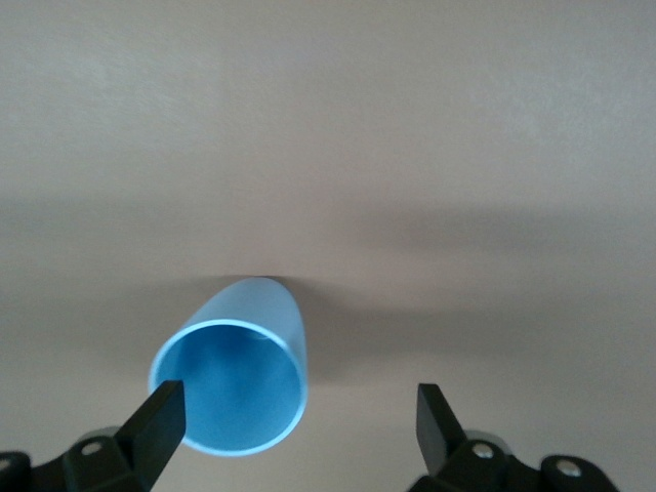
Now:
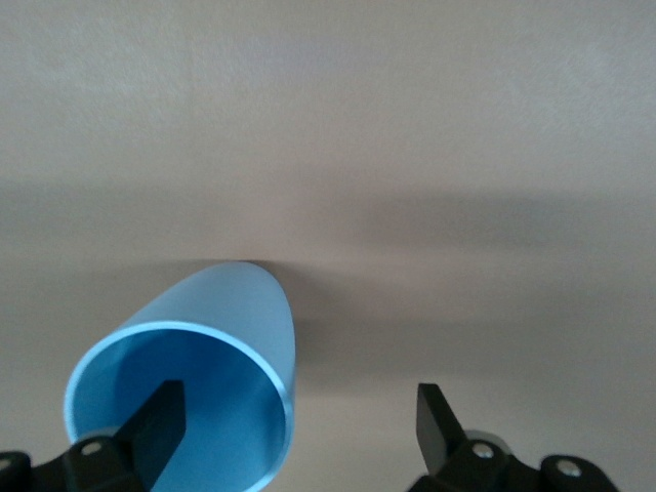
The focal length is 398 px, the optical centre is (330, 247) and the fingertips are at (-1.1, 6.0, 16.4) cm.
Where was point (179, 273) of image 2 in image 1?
[208, 285]
